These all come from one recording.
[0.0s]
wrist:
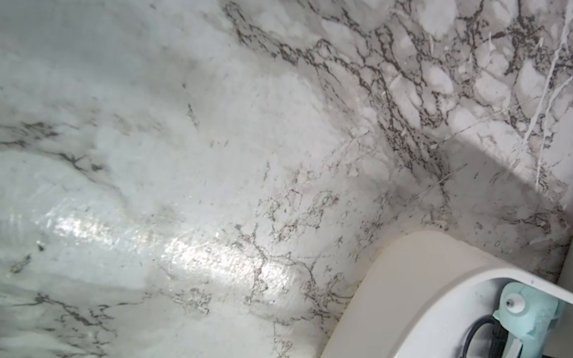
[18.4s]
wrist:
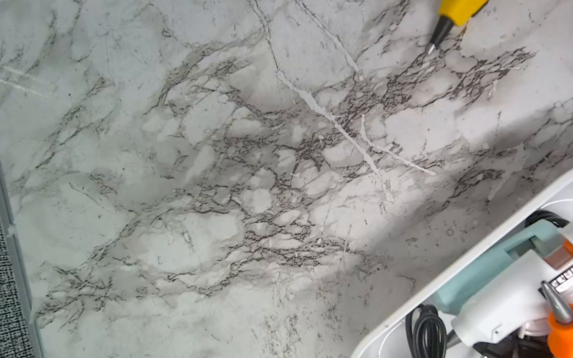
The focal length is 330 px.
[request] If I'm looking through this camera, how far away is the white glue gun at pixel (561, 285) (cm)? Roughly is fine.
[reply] 16 cm
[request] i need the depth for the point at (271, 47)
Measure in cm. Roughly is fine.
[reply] 31 cm
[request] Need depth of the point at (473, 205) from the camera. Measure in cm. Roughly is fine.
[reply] 24 cm
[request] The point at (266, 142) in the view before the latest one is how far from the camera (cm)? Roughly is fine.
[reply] 16 cm
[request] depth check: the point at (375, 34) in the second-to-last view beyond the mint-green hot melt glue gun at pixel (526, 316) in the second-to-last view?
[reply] nope
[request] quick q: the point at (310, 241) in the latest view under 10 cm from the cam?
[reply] nope
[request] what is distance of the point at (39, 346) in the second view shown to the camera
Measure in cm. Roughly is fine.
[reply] 39 cm
